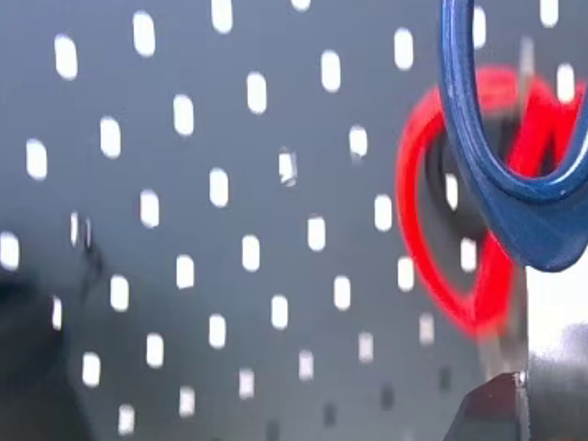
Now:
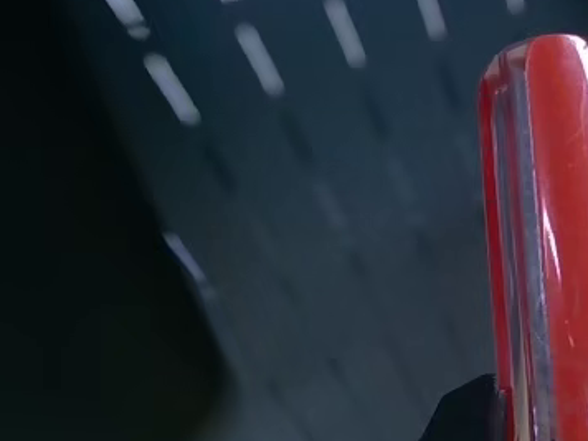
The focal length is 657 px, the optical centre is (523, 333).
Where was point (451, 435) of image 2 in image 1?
on the gripper
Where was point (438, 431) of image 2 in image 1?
on the gripper
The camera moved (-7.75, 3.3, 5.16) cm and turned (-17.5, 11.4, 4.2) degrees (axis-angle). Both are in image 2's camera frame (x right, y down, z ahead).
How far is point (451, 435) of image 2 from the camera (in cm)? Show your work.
Match in image 1: it moves with the camera, so can't triangulate
Depth ≈ 8.2 cm
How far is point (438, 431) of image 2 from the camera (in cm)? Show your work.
Match in image 1: it moves with the camera, so can't triangulate
Depth ≈ 8.3 cm
